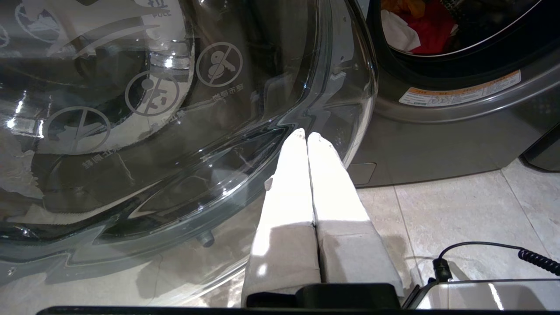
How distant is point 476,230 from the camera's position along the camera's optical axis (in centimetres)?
75.2

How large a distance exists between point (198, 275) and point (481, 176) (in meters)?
0.852

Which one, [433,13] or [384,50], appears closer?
[384,50]

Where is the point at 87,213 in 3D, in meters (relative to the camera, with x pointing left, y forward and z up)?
(0.206, 0.304, -0.057)

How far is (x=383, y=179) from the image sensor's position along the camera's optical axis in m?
0.787

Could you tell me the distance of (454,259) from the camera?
2.344 ft

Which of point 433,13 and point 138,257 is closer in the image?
point 138,257

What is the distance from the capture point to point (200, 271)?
731 mm

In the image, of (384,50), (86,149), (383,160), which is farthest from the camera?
(383,160)

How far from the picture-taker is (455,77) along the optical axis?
56.9 centimetres

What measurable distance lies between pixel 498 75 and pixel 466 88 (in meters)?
0.060

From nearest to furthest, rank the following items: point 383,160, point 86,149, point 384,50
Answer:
1. point 86,149
2. point 384,50
3. point 383,160

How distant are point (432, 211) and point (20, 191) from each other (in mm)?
853

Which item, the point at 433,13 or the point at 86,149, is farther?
the point at 433,13

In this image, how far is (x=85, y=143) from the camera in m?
0.271

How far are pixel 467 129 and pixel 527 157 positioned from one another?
368 millimetres

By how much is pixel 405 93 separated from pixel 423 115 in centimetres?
6.5

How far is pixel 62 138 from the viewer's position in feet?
0.847

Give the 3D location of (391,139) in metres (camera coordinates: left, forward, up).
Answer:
(-0.253, 0.638, 0.048)

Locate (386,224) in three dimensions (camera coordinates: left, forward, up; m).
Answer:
(-0.292, 0.775, -0.173)

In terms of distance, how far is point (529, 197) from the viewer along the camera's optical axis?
79.7 cm

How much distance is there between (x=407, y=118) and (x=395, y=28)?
210 mm

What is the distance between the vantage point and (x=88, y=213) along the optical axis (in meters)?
0.305
